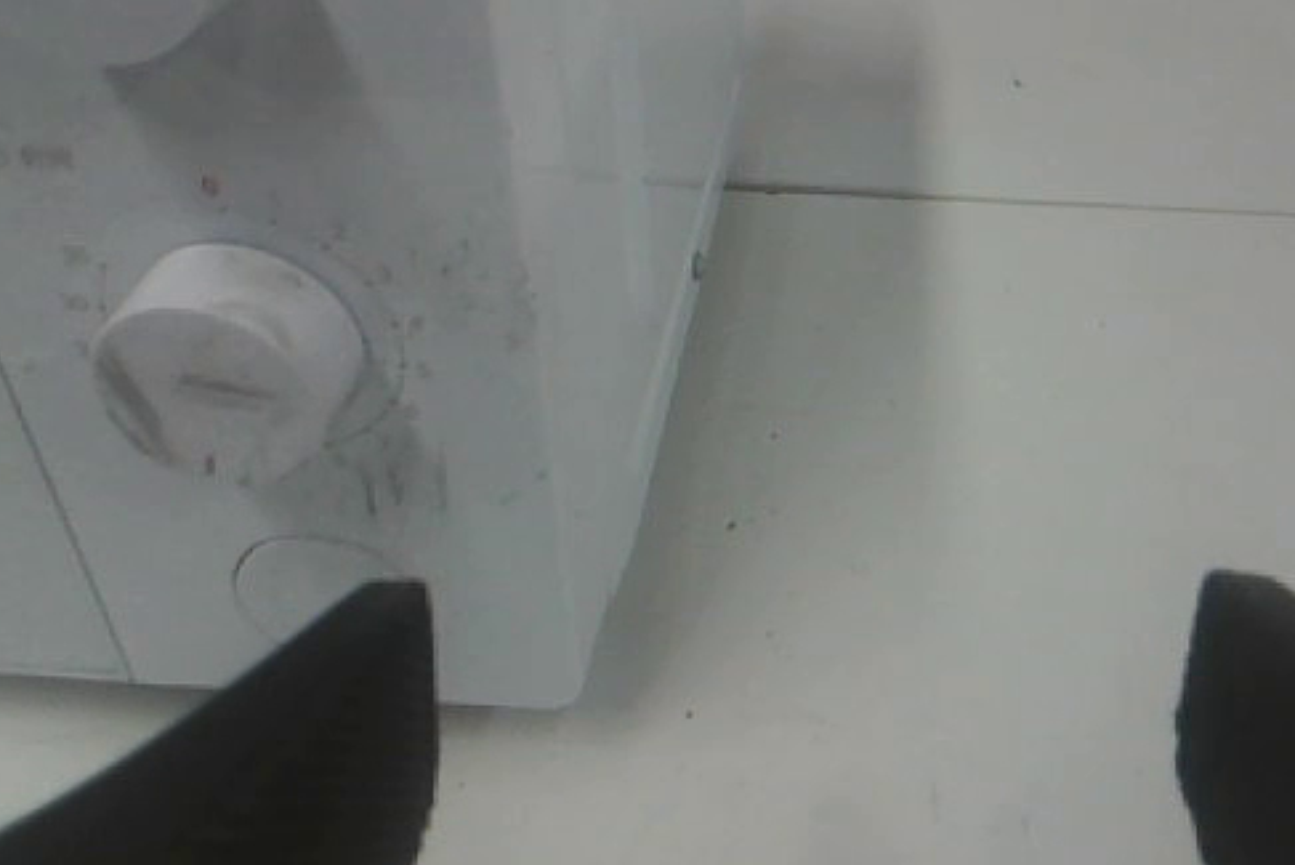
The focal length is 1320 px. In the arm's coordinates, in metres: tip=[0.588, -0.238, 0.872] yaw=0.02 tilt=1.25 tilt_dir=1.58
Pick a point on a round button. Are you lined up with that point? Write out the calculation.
Round button: at (317, 578)
Where the gripper would land if lowered straight down: below the image
Offset right in the image ~ -0.086 m
Offset up in the image ~ 0.093 m
Image right, in the arm's axes = (cos(yaw), sin(yaw)) = (cos(0.02), sin(0.02)) = (1.000, 0.020)
Image up, in the arm's axes = (-sin(yaw), cos(yaw)) = (-0.020, 1.000)
Move = offset right * image right + offset up * image up = -0.086 * (1.000, 0.020) + 0.093 * (-0.020, 1.000) = (-0.088, 0.091) m
Goal = tip + move = (0.588, -0.238) + (-0.088, 0.091) = (0.500, -0.147) m
Length of the move = sqrt((-0.088)**2 + 0.091**2) = 0.127 m
Lined up (within 0.02 m)? 0.127 >= 0.02, so no
